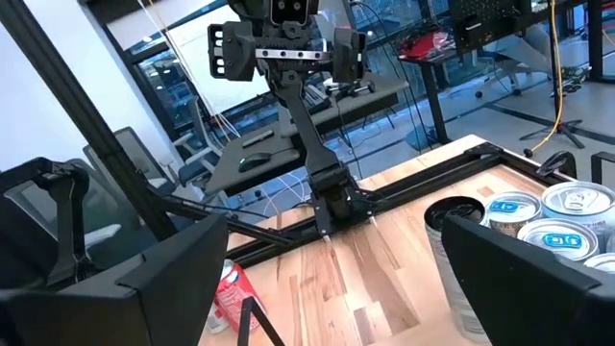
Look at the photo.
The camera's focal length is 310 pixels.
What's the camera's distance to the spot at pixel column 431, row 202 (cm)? ~65.6 centimeters
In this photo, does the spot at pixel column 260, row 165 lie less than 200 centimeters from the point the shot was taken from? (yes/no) Yes
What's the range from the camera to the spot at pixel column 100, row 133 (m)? ~0.558 meters
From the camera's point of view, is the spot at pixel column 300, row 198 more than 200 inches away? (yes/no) No
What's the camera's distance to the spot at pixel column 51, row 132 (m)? ~2.507 meters
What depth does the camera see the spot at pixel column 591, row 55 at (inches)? ~104.8 inches
